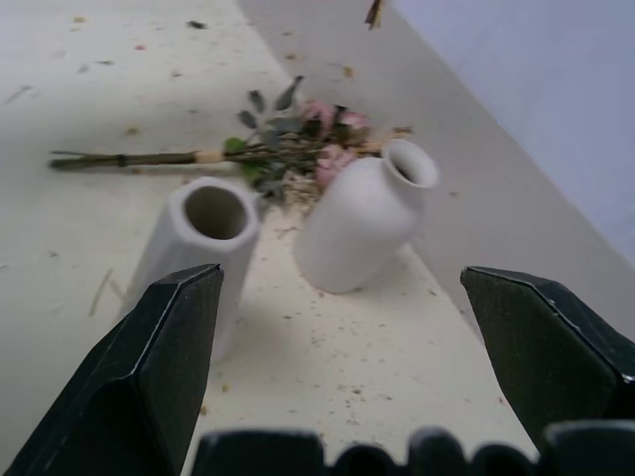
[request] How far is point column 428, row 74 from me, looking through this camera (mm)?
[reply] about 704 mm
[request] How far is point column 167, row 268 from me, looking through this camera (mm)?
[reply] about 180 mm
[request] How far is point column 172, row 181 from me, looking through this camera (mm)?
[reply] about 351 mm
[request] How far is point column 330, row 351 from me, looking through this camera (mm)?
[reply] about 328 mm
[request] How far is point column 145, row 266 from me, looking through this camera (mm)?
[reply] about 196 mm
